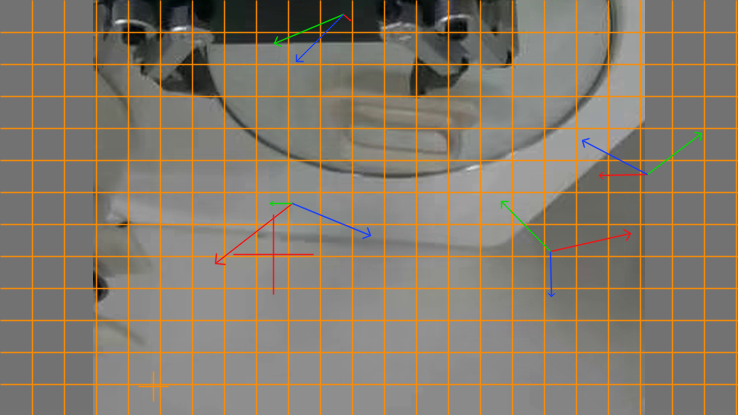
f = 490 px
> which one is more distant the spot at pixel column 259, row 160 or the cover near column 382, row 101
spot at pixel column 259, row 160
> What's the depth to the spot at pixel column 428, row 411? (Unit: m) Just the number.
0.584
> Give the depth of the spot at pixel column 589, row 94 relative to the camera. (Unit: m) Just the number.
0.371
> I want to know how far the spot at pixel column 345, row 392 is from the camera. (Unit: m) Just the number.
0.580
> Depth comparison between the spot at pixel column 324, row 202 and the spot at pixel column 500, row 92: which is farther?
spot at pixel column 324, row 202
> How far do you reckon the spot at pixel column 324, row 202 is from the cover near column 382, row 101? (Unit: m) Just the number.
0.236
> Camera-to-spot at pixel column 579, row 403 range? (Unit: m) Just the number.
0.612
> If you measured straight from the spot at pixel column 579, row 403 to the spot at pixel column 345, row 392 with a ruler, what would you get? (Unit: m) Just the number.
0.288
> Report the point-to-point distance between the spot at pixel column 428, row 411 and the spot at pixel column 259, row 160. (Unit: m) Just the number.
0.356
